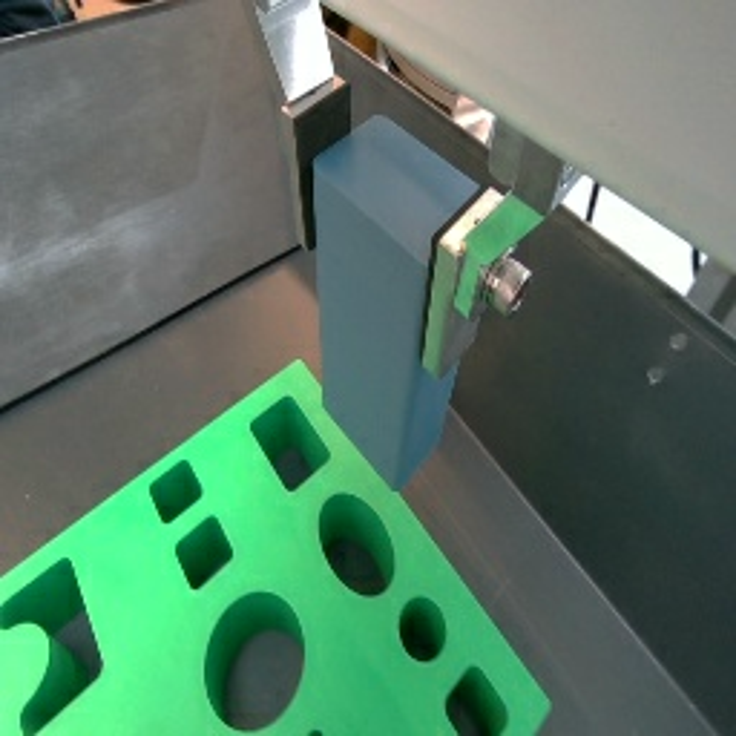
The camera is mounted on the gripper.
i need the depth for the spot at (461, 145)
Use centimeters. 32.8 centimetres
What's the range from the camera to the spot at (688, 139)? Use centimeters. 6.0 centimetres
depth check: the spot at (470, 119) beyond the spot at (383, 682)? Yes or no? Yes
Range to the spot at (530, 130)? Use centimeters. 7.5 centimetres
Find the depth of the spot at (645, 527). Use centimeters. 28.0 centimetres
